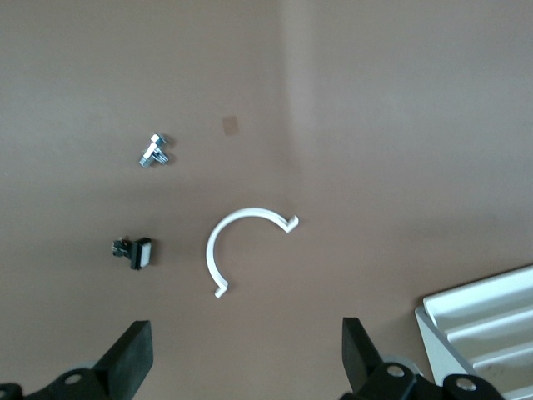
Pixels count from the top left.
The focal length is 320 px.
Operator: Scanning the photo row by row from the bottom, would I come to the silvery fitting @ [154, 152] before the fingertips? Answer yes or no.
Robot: No
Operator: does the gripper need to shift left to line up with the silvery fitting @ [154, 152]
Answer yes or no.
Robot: Yes
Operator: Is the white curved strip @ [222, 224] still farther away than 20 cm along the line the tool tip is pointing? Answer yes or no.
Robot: Yes
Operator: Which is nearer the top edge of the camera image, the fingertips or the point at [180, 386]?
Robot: The fingertips
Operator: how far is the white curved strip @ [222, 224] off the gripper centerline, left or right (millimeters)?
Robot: Left 70 mm
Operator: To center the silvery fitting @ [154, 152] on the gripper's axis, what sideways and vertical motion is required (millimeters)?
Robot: Left 179 mm; up 114 mm
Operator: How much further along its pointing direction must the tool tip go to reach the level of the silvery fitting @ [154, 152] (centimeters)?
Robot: ~38 cm
